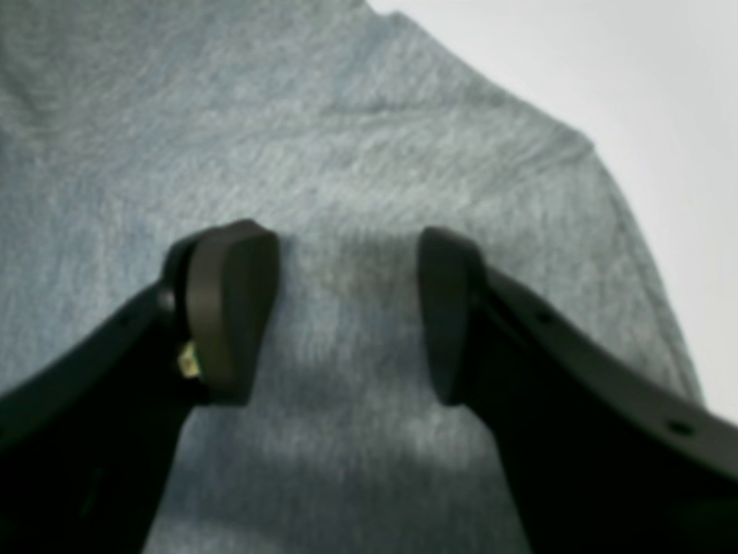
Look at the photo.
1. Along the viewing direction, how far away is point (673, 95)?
Roughly 13.0 cm.
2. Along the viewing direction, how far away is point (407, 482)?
Roughly 12.0 cm.
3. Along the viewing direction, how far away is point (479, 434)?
Roughly 12.0 cm.
